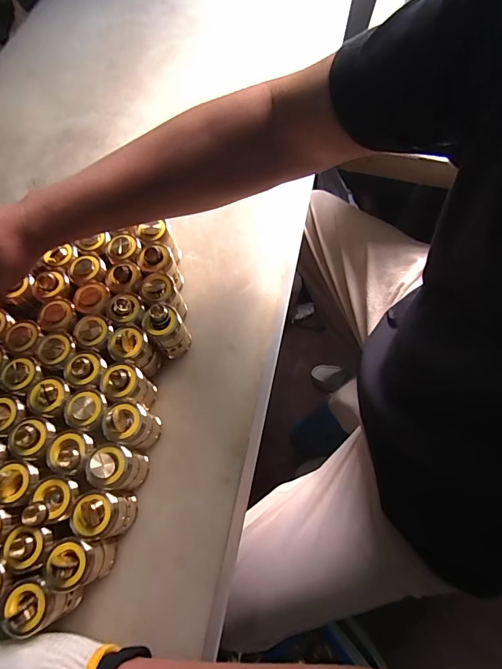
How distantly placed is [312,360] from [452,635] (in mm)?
691

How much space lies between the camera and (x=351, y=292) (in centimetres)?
63.7

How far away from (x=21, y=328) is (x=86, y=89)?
44.4cm

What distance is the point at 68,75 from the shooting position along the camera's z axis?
0.62 m

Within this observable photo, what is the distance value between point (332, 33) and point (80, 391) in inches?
34.21

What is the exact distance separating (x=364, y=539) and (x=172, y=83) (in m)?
0.75

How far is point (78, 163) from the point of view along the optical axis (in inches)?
22.68

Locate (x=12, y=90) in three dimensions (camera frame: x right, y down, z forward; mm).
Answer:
(-377, -385, 604)

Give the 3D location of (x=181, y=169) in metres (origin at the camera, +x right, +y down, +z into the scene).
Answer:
(-0.061, -0.144, 0.334)

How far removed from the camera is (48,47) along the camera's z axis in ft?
2.17

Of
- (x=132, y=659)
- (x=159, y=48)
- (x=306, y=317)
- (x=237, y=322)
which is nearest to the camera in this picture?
(x=132, y=659)

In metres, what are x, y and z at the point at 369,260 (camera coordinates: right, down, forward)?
(0.195, -0.121, 0.629)

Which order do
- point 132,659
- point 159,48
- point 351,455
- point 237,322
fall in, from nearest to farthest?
1. point 132,659
2. point 237,322
3. point 351,455
4. point 159,48

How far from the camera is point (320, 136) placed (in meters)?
0.33

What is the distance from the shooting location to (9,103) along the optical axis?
59.8 cm

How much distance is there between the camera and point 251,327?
446 millimetres

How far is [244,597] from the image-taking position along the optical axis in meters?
0.46

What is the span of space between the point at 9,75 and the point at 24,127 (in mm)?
131

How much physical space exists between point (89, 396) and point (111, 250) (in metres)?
0.17

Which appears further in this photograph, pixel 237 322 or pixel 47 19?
pixel 47 19

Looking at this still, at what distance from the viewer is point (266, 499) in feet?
1.94

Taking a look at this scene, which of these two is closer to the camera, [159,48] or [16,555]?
[16,555]

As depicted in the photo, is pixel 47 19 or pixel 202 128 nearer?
pixel 202 128
